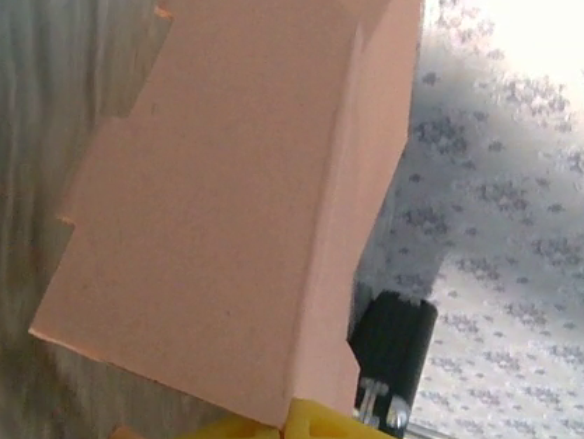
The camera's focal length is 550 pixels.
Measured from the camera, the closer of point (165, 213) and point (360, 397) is point (165, 213).
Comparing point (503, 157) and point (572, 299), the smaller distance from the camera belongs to point (503, 157).
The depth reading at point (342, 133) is twelve centimetres.
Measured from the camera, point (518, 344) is sixty-nine centimetres away.
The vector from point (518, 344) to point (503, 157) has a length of thirty centimetres.
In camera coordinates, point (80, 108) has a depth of ten centimetres.
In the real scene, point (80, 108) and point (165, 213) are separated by three centimetres, point to point.
